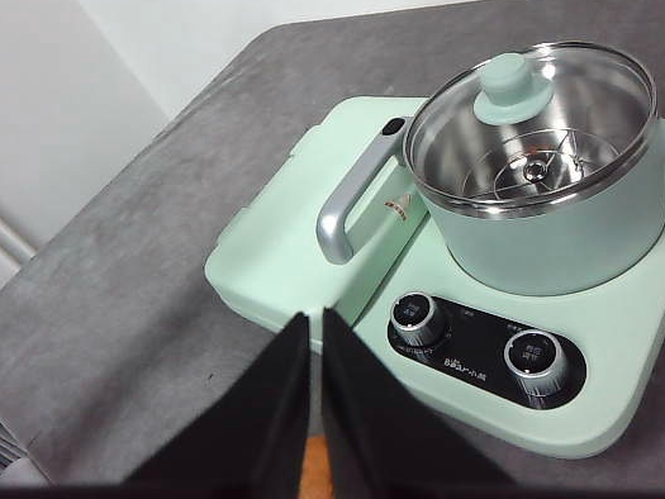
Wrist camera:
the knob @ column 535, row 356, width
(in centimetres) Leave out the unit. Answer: 3.1
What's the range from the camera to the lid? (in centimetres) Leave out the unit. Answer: 35.2
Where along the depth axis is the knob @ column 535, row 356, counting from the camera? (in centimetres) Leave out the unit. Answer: 33.8
